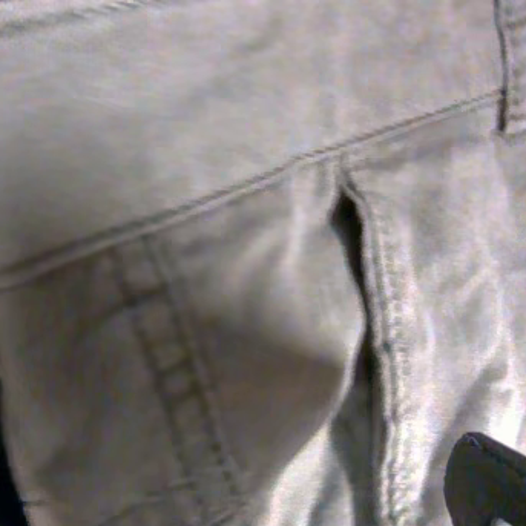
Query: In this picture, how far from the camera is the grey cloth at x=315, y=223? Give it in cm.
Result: 10.4 centimeters
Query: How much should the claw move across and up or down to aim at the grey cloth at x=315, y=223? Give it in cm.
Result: 2.1 centimeters right, 3.8 centimeters up
